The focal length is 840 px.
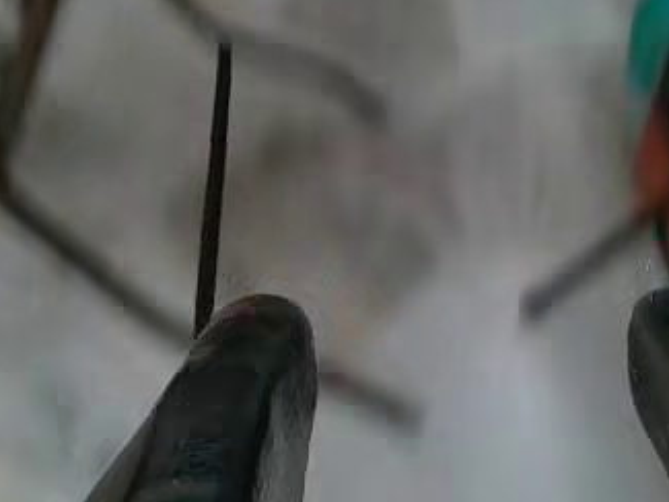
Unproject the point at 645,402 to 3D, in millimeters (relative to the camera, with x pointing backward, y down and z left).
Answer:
(-99, 19, -38)

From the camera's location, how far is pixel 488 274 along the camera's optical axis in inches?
37.51

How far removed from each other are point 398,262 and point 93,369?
353 mm

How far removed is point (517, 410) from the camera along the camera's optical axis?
2.789 feet

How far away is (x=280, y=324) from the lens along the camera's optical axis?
8.9 centimetres

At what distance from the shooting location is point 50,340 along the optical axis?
895 millimetres

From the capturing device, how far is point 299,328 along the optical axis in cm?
9.3

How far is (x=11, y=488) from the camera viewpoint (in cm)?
80.6

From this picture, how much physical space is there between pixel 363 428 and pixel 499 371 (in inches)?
6.30

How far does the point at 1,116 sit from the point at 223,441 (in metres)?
0.573

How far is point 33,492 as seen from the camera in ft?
2.634

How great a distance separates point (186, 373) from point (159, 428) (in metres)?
0.011

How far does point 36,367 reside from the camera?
0.877 meters

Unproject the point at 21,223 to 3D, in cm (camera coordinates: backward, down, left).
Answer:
(-63.9, -2.0, 23.4)

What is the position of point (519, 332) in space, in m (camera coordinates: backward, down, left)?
(-0.905, 0.090, -0.205)

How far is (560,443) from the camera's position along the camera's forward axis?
2.720 ft

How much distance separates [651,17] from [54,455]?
0.748 meters

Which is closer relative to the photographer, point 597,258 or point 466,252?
point 597,258

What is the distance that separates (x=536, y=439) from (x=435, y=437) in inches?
4.08
